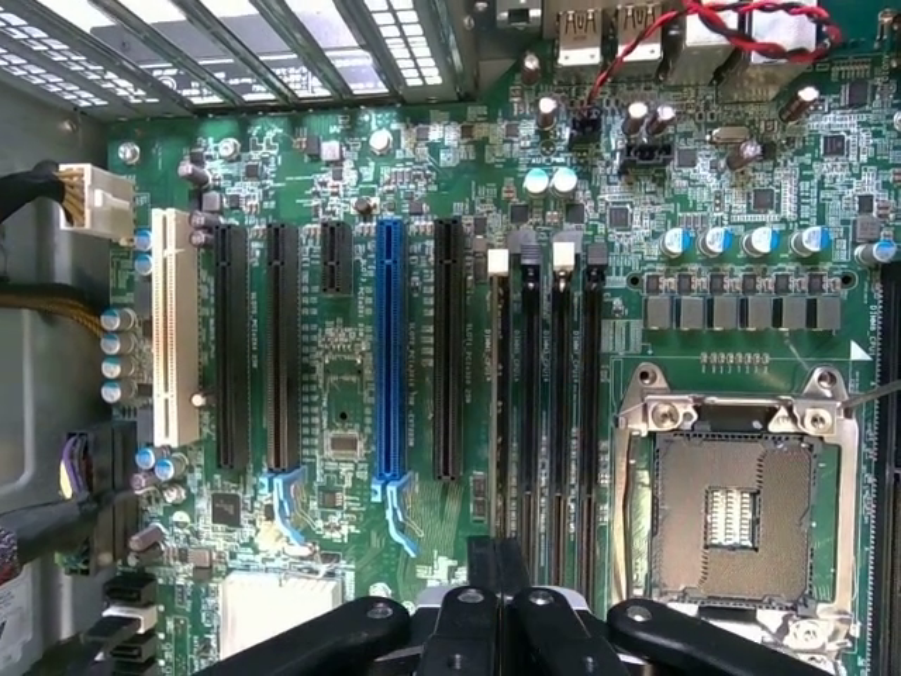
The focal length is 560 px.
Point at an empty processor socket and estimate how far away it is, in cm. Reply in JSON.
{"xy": [732, 514], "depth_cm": 18.5}
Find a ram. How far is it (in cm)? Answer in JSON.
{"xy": [497, 423], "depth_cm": 19.3}
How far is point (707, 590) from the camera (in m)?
0.186
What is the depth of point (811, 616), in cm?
18.1
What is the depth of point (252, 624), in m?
0.204
